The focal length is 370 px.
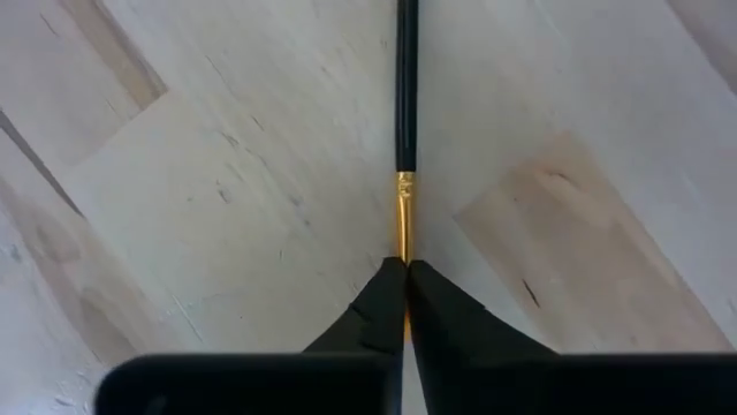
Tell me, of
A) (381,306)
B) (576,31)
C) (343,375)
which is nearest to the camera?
(343,375)

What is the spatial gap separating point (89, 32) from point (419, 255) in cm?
11.4

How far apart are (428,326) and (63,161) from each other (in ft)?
0.373

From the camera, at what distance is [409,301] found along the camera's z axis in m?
0.092

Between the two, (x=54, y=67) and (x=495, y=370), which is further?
(x=54, y=67)

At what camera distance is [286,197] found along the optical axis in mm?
112

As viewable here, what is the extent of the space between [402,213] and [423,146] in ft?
0.067

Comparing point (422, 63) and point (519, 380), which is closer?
point (519, 380)

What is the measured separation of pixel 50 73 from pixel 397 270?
11.4 centimetres

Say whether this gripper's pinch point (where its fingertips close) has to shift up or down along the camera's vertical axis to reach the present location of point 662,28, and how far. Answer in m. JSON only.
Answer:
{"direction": "up", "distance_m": 0.070}

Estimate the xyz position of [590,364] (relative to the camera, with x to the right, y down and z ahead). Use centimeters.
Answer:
(2.1, 1.5, 3.5)

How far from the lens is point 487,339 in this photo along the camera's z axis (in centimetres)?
6.3

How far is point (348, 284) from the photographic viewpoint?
0.378ft

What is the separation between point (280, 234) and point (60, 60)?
8.0 cm

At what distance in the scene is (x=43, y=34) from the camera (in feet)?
0.344

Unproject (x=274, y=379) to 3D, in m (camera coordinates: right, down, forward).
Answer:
(-0.009, 0.016, 0.036)

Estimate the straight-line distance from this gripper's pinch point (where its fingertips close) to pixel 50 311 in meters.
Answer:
0.110

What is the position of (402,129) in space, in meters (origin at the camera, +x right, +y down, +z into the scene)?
(0.009, -0.023, 0.107)

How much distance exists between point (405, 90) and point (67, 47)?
0.097 metres

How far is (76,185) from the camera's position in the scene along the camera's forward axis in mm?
109

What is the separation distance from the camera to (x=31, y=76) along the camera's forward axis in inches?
4.17

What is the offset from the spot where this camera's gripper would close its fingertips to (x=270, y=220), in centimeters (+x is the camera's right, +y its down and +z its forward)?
(-4.1, -1.6, 0.3)

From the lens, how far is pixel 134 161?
0.109m

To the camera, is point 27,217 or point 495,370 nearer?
point 495,370

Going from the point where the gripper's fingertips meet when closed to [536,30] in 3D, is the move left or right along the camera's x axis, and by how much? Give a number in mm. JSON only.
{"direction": "right", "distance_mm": 35}

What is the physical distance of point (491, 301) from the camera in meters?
0.111

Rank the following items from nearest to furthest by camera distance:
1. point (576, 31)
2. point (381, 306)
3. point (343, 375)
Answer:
point (343, 375), point (381, 306), point (576, 31)
